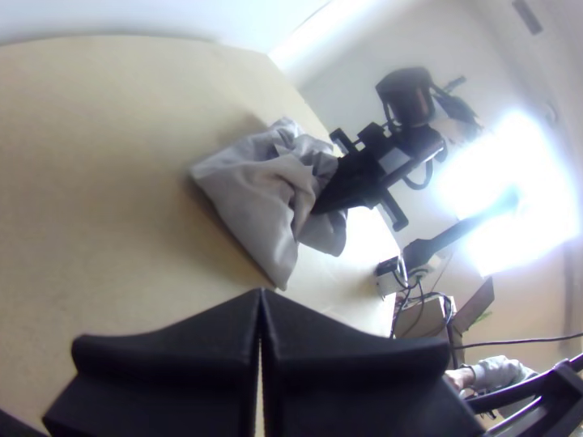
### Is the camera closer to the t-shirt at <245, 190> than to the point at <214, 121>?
Yep.

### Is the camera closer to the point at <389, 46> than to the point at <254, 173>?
Nope.

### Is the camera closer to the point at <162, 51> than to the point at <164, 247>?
Nope.

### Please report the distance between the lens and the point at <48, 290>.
The depth is 14 cm.

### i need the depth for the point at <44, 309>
14 cm or so.

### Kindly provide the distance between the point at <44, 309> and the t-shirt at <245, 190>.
Straight line: 24 cm.

